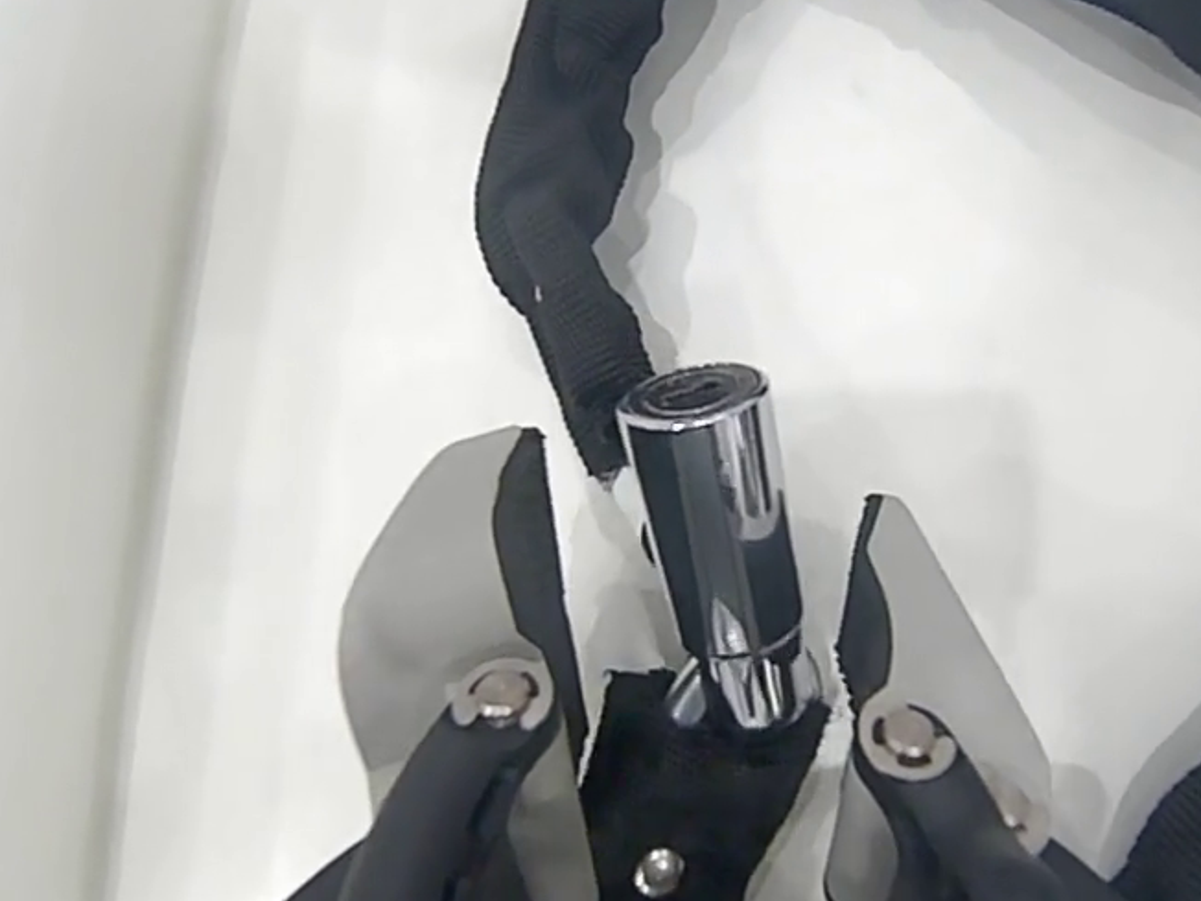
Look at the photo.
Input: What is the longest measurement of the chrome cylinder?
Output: It measures roughly 0.05 meters.
